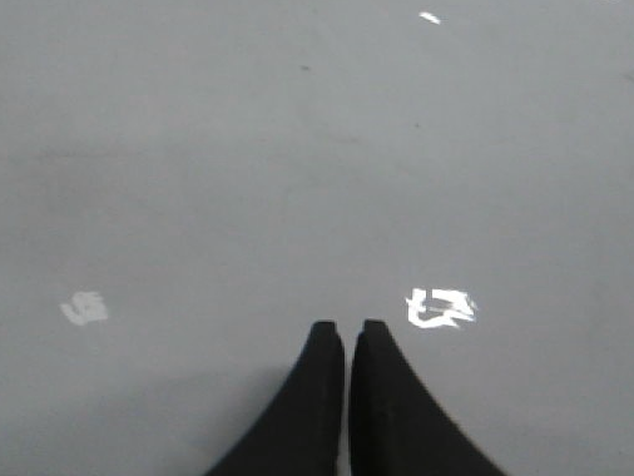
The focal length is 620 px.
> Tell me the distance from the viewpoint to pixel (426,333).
Around 142 millimeters
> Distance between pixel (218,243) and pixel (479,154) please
Around 64 millimeters
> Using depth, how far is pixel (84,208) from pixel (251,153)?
Around 40 millimeters
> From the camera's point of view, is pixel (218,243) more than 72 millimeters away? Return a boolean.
True
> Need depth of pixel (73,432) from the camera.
Around 141 millimeters
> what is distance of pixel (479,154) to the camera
Around 142 millimeters
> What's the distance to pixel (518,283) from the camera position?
Around 141 millimeters
